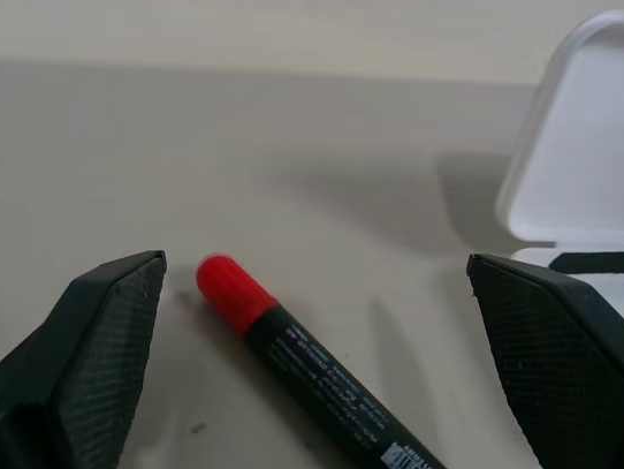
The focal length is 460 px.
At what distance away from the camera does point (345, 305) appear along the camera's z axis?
0.153 m

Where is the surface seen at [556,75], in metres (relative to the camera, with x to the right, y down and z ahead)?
(0.079, -0.051, 0.149)

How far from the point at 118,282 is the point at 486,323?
2.93 inches

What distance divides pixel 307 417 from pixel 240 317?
0.034 meters

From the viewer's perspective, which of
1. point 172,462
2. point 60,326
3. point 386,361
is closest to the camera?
point 60,326

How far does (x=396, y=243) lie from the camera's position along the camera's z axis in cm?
17.5

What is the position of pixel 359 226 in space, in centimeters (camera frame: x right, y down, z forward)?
(1.8, -0.3, 17.7)

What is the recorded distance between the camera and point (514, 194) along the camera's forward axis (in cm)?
16.8

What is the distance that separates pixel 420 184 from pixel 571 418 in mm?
139

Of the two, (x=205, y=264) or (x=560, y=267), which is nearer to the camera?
(x=205, y=264)

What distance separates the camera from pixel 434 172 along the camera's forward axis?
20.7 cm

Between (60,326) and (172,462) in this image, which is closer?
(60,326)

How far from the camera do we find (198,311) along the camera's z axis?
0.140 metres

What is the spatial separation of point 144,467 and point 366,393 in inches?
2.22

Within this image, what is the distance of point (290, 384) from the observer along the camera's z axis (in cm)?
11.8

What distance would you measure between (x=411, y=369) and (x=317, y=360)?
0.040 metres

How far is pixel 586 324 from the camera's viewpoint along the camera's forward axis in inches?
2.66

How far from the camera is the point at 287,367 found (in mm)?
118

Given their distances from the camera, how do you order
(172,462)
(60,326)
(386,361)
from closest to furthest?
1. (60,326)
2. (172,462)
3. (386,361)

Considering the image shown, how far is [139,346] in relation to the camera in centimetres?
8.3

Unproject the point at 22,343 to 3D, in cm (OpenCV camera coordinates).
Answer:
(-4.0, 1.5, 6.1)
